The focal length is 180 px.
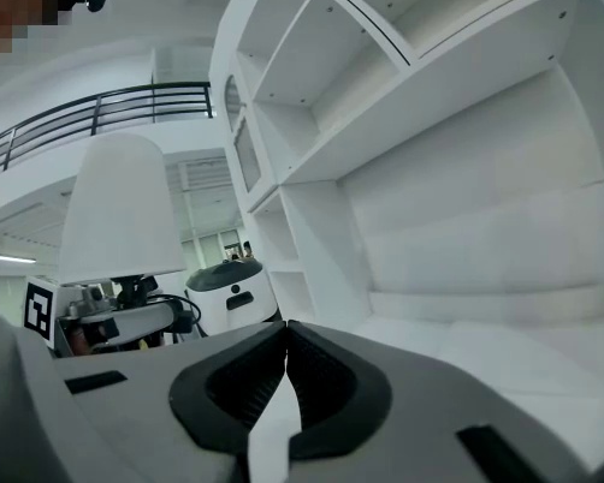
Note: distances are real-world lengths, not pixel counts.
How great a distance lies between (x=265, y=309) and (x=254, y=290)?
143 mm

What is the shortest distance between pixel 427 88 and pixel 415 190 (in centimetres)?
28.2

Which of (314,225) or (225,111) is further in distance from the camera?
(225,111)

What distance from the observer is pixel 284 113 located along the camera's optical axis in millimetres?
544

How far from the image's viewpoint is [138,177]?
158mm

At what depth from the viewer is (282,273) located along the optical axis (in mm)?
759

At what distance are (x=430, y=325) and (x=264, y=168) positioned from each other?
0.663 m

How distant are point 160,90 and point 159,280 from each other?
2.603 metres

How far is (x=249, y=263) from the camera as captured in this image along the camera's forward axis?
1.151m

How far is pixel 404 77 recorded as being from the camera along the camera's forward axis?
0.569 ft

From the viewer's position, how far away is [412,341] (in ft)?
1.341

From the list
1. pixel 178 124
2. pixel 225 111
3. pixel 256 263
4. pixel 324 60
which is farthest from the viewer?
pixel 178 124

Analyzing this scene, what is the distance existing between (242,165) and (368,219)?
523 millimetres

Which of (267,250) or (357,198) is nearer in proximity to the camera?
(357,198)

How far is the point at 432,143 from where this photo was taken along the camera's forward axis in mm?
362

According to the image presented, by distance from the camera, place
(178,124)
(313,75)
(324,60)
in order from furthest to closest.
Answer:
(178,124)
(313,75)
(324,60)

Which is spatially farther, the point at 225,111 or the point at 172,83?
the point at 172,83

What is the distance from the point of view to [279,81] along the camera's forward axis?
0.437 meters

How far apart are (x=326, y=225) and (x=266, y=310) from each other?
2.565 ft

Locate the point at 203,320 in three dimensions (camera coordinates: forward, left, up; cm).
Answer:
(94.5, 56.6, -47.1)

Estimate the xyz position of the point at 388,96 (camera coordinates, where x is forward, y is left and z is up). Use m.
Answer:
(0.208, -0.130, 0.209)

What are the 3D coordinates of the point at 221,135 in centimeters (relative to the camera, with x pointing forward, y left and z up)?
(181.3, 93.2, 124.8)

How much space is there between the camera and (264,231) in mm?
739
